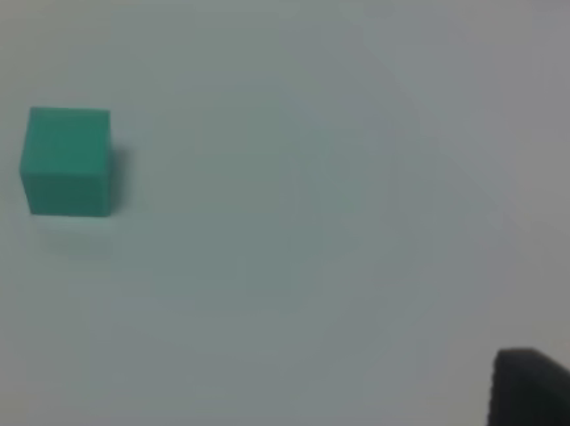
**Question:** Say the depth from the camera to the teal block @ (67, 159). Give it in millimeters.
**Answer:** 377

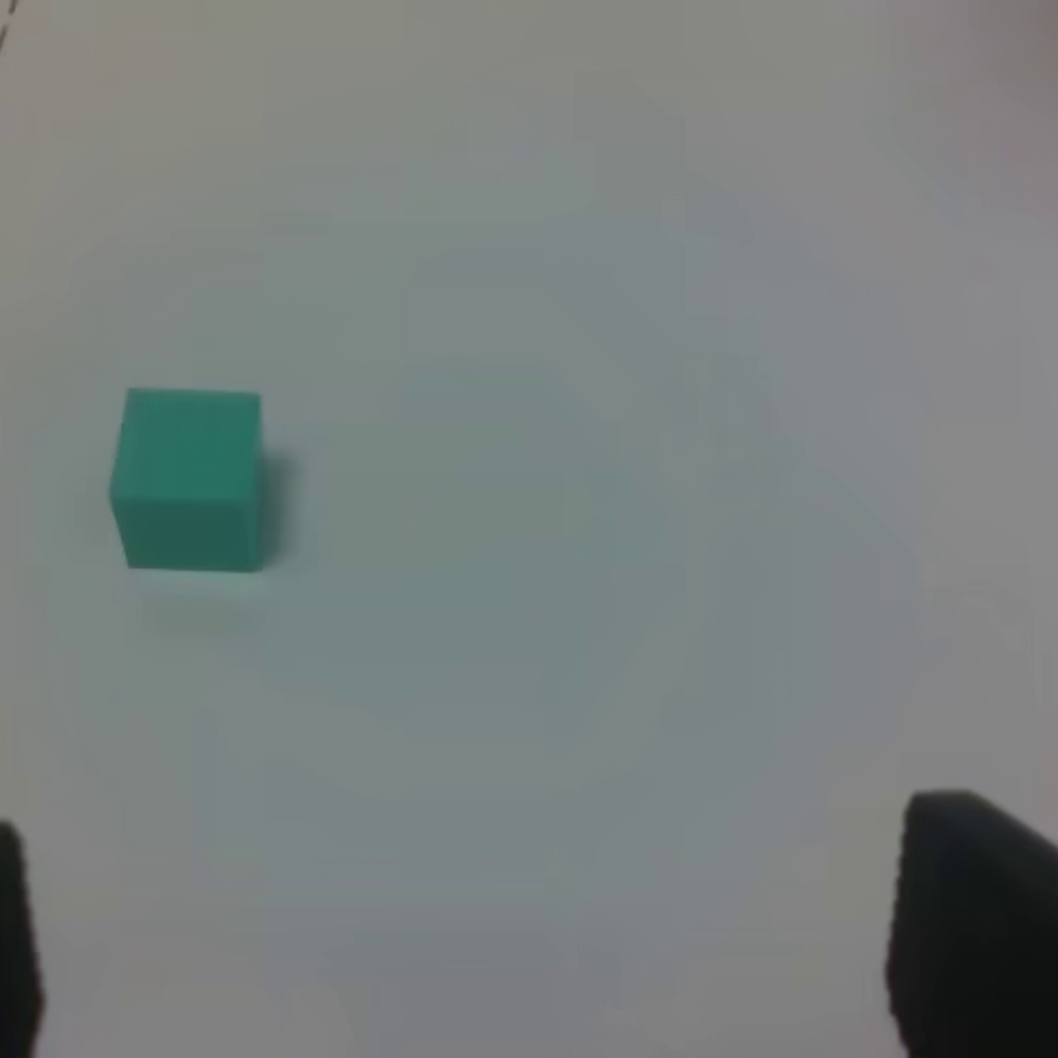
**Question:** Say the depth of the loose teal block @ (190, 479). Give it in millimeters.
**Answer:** 377

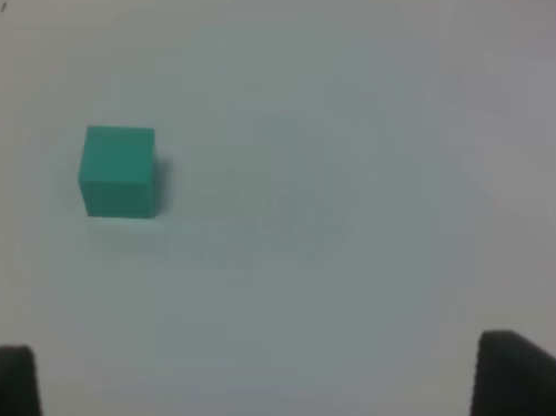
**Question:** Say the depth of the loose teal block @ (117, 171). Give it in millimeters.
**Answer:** 377

